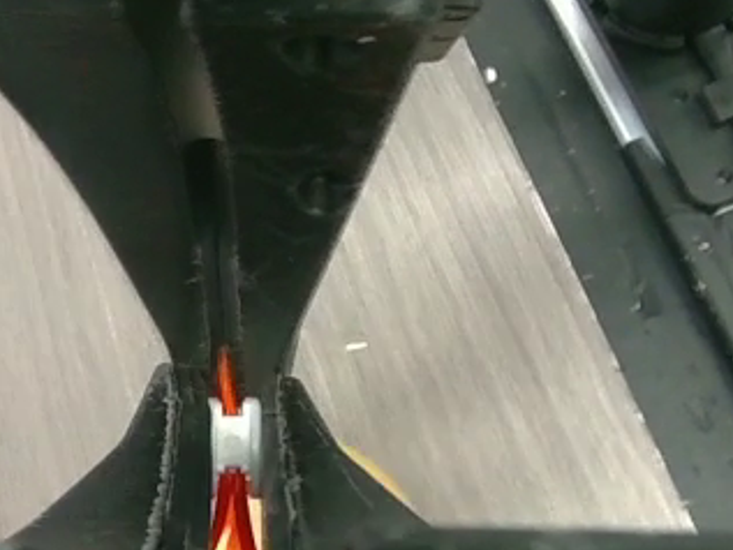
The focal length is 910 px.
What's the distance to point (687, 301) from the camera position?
38.6 cm
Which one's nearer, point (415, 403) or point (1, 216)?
Point (415, 403)
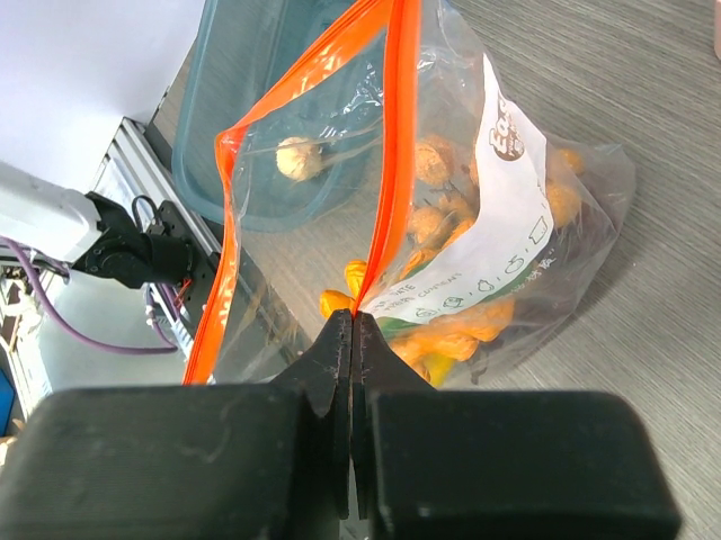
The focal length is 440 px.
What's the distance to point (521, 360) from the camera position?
34.2 cm
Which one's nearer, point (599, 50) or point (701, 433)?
Point (701, 433)
